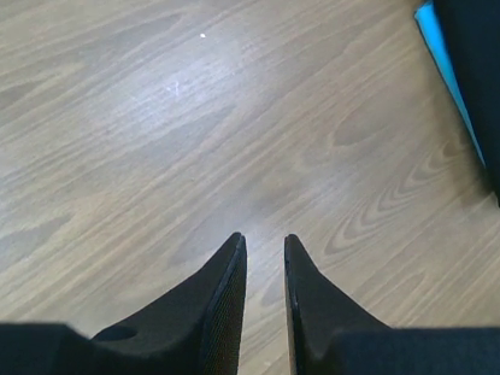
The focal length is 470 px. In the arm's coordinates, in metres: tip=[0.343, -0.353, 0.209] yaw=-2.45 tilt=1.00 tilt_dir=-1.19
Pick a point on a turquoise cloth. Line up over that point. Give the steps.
Turquoise cloth: at (425, 15)
Going straight down, the gripper lands at: (151, 226)
Error right in the picture: about 0.227 m
Error up in the picture: about 0.181 m
Picture right, in the arm's axes = (cos(yaw), sin(yaw)) = (cos(-2.45), sin(-2.45)) = (-0.770, -0.638)
Picture up, in the arm's axes = (-sin(yaw), cos(yaw)) = (0.638, -0.770)
Move = error right * picture right + error up * picture up = 0.227 * (-0.770, -0.638) + 0.181 * (0.638, -0.770) = (-0.059, -0.284) m
Goal = tip + move = (0.343, -0.353) + (-0.059, -0.284) = (0.284, -0.637) m
Distance to move = sqrt((-0.059)^2 + (-0.284)^2) = 0.290 m
Lined up before moving (within 0.02 m)? 0.290 >= 0.02, so no
